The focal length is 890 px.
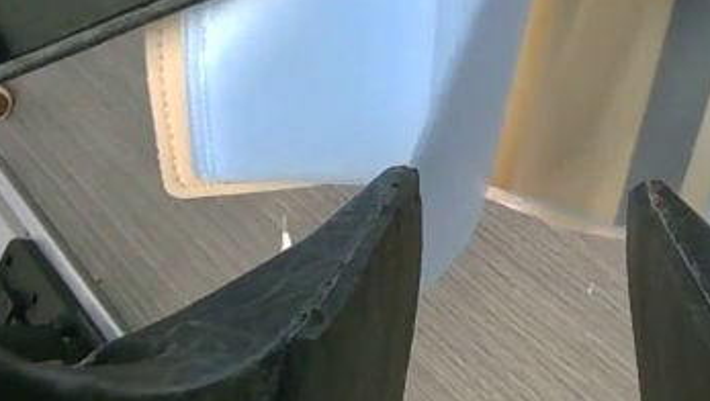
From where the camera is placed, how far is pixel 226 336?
3.40 inches

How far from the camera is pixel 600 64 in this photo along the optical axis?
0.181 meters

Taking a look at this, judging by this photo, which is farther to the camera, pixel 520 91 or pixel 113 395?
pixel 520 91

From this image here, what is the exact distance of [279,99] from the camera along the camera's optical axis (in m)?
0.204

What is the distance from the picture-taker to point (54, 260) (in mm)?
574

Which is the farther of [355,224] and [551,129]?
[551,129]

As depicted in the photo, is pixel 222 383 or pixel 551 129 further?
pixel 551 129

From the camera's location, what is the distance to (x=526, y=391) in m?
0.345

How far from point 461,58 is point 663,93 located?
0.044 m

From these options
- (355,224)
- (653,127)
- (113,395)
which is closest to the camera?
(113,395)

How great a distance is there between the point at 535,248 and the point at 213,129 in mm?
175

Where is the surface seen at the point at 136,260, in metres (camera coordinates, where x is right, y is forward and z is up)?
(-0.115, 0.524, -0.031)

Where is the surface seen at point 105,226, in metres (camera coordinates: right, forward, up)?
(-0.138, 0.548, -0.012)

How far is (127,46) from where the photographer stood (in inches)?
22.03

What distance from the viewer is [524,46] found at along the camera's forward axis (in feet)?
0.612

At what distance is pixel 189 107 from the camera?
0.211 m

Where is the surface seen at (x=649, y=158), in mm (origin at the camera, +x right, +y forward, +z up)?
(64, 186, 9)

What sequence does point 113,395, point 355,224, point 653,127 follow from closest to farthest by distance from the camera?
point 113,395
point 355,224
point 653,127

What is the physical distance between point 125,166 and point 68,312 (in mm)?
85

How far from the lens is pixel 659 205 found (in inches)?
4.74

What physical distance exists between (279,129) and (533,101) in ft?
0.191
